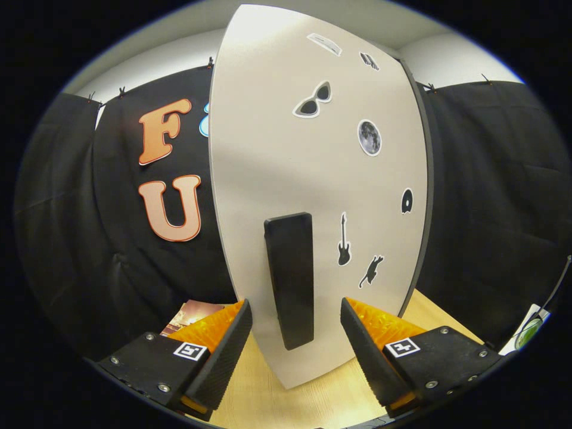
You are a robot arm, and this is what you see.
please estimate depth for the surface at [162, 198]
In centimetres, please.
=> about 66.5 cm
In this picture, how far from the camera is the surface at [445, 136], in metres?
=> about 0.747 m
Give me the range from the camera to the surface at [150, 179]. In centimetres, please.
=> about 64.4 cm
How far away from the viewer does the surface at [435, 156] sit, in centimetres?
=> about 79.6 cm
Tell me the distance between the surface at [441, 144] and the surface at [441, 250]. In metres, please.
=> about 0.733 m
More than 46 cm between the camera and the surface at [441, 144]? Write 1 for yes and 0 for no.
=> 1
